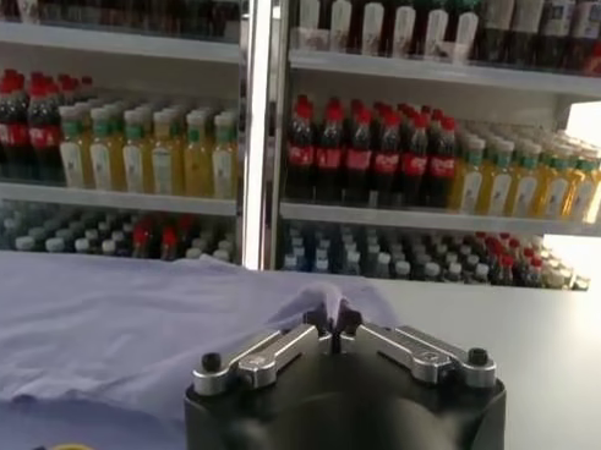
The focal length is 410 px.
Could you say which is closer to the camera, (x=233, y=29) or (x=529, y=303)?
(x=529, y=303)

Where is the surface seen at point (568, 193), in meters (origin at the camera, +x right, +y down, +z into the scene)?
(0.688, -0.080, 0.999)

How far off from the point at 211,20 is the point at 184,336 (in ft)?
2.696

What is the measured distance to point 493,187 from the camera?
99.3 centimetres

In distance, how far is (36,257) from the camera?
1.623 feet

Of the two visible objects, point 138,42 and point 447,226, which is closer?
point 138,42

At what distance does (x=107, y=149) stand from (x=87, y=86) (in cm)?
29.8

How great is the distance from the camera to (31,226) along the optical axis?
3.833ft

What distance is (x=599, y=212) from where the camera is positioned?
1010 mm

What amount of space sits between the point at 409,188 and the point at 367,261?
219 mm

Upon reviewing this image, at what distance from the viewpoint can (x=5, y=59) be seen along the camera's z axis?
4.164 ft

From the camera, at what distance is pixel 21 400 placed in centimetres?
29.1

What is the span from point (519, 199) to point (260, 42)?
731mm

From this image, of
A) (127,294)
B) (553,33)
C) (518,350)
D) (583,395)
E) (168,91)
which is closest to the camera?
(583,395)

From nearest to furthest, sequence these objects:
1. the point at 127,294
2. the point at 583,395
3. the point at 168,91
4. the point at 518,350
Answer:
the point at 583,395 → the point at 518,350 → the point at 127,294 → the point at 168,91

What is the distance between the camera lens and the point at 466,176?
989 mm

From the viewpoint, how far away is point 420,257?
111.8 cm

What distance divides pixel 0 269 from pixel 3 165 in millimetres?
718

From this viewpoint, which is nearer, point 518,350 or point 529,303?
point 518,350

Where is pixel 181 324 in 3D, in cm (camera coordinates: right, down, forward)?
(-11.1, 9.4, 38.6)

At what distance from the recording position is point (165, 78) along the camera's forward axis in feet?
4.178

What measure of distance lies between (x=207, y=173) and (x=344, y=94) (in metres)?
0.523

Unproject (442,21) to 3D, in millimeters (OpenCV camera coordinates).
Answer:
(327, -468, 917)
